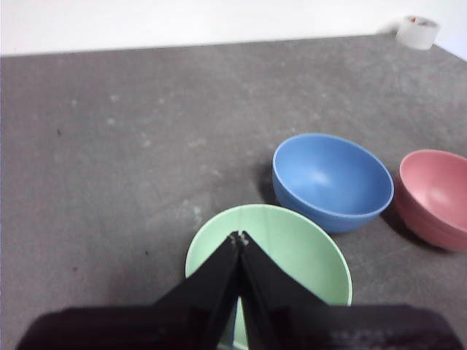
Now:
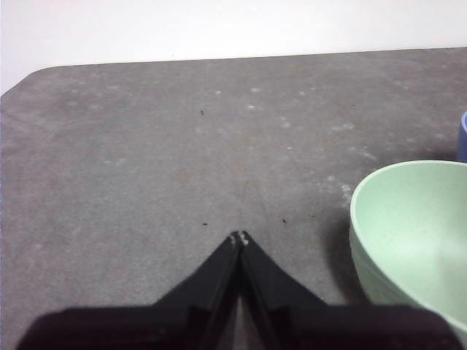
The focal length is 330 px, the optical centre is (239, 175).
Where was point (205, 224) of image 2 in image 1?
[75, 269]
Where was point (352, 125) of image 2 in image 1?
[205, 140]
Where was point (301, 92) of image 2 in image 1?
[160, 100]
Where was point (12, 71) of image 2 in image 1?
out of view
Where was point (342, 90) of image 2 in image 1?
[198, 96]
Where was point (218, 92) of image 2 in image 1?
[74, 102]
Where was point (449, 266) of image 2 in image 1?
hidden
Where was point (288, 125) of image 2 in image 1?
[149, 143]
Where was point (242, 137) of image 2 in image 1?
[104, 162]
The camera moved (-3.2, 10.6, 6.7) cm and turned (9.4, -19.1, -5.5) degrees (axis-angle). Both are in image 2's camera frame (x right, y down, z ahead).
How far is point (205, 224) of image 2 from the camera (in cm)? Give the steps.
Match in image 1: (75, 269)
Lens distortion: small
Corrected for the turn = (75, 269) rotated by (-9.4, 19.1, 5.5) degrees = (181, 307)
Disparity in y = 307 - 224 = 83 px
Pixels from centre = 307 - 175 = 132 px
Depth = (focal length · move down - pixels from centre · move ahead) / disparity = (330 · 10.6 - 132 · 6.7) / 83 = (3498 - 884.4) / 83 = 2613.6 / 83 = 31.5 cm
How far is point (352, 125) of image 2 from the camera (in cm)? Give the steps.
Match in image 1: (205, 140)
Lens distortion: small
Corrected for the turn = (205, 140) rotated by (-9.4, 19.1, 5.5) degrees = (317, 197)
Disparity in y = 197 - 125 = 72 px
Pixels from centre = 197 - 175 = 22 px
Depth = (focal length · move down - pixels from centre · move ahead) / disparity = (330 · 10.6 - 22 · 6.7) / 72 = (3498 - 147.4) / 72 = 3350.6 / 72 = 46.5 cm
